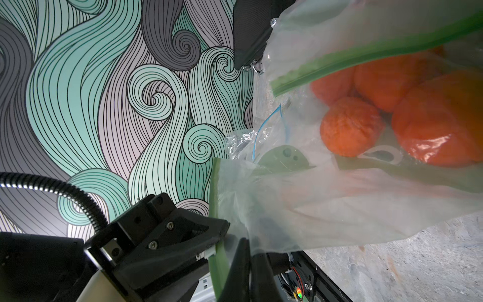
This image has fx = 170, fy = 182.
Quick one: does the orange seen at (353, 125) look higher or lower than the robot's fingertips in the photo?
In the photo, the orange seen at (353, 125) appears higher than the robot's fingertips.
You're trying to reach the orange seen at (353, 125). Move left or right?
Right, I think.
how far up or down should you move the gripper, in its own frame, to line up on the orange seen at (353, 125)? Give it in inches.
Move 1.0 inches up.
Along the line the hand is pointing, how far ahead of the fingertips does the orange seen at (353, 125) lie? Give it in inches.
4.8 inches along the approach axis.
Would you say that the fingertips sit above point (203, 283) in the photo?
Yes.
